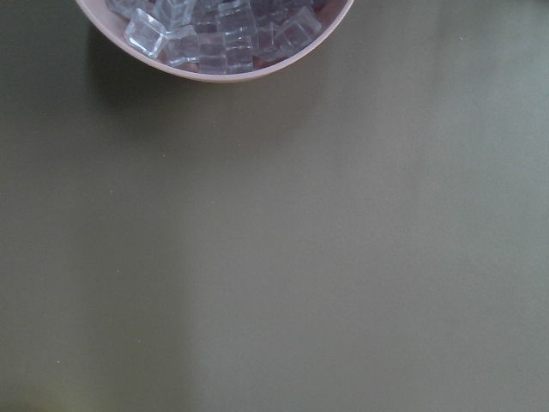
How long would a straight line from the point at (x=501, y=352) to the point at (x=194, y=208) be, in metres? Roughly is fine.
approx 0.32 m
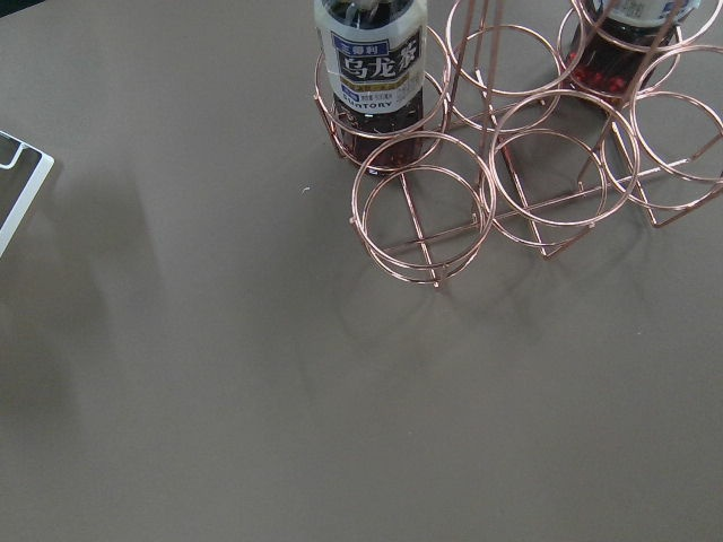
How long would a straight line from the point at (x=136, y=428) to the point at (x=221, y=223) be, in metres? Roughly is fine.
approx 0.18 m
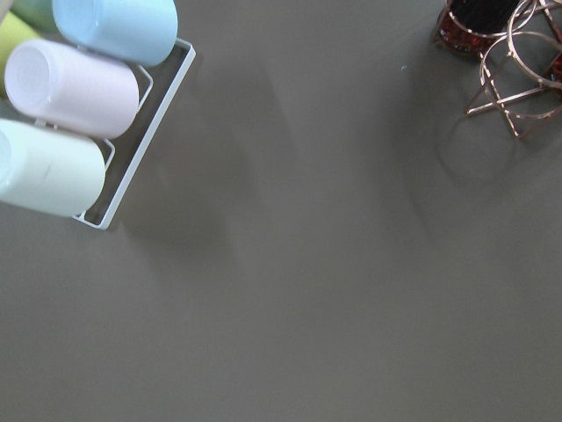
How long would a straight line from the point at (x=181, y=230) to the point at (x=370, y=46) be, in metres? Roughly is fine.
approx 0.29 m
